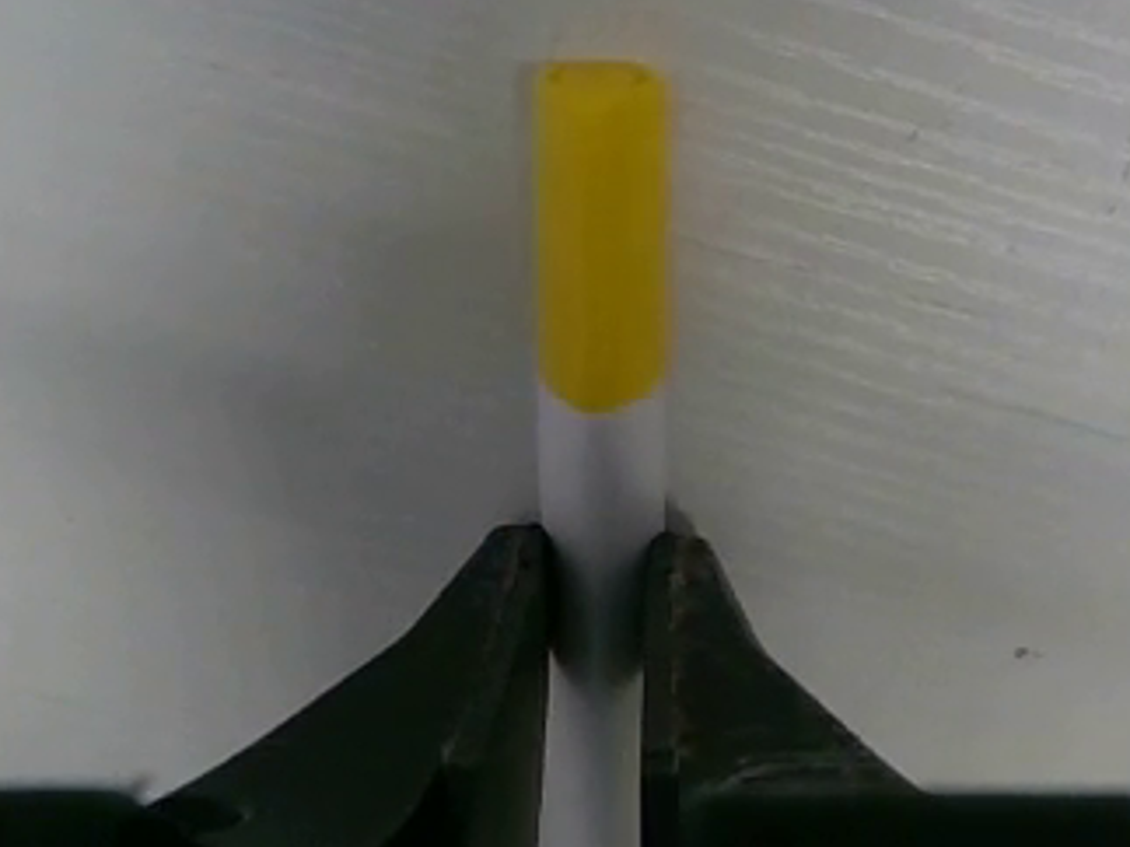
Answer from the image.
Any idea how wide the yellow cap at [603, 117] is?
1.2 cm
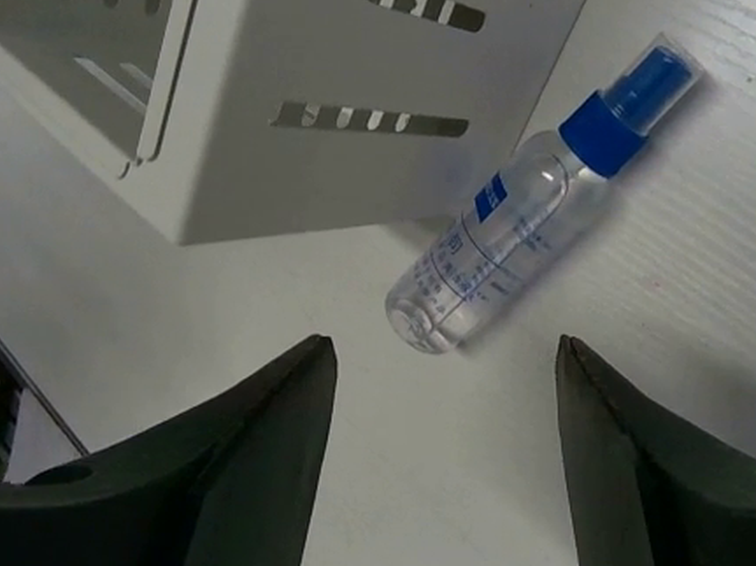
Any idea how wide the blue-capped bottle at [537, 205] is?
3.2 cm
